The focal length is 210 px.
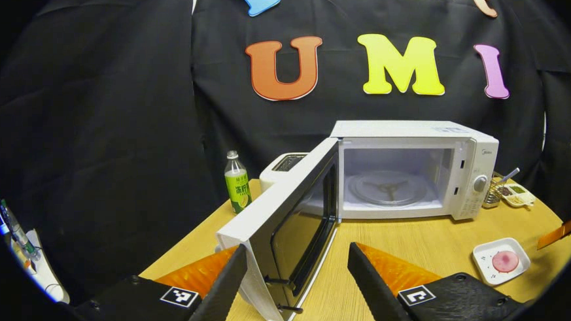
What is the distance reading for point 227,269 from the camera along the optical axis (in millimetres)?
105

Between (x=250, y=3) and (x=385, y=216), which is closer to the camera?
(x=385, y=216)

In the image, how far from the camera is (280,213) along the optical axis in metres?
0.184

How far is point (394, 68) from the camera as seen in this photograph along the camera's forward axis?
2.104 ft

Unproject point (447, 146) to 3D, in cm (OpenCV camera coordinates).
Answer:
(34.4, -3.2, 34.8)

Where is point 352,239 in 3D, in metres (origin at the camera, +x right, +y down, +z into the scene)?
(0.148, 0.203, 0.421)

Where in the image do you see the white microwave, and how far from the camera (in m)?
(467, 159), 0.329 m

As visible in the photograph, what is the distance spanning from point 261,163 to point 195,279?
2.498ft

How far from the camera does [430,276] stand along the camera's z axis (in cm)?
7.6

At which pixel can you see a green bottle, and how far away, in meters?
[237, 184], 0.526 meters

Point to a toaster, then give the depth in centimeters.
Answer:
(283, 163), 53.5 centimeters

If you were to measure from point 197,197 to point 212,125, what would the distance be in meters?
0.361

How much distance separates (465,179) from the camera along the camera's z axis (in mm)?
341

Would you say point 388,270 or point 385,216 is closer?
point 388,270

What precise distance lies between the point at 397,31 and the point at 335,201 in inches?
30.41

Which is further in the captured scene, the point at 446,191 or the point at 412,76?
the point at 412,76

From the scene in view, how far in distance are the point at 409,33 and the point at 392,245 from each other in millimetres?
854

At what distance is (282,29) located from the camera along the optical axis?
682 mm

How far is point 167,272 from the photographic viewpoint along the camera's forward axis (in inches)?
12.97

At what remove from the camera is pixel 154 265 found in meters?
0.344
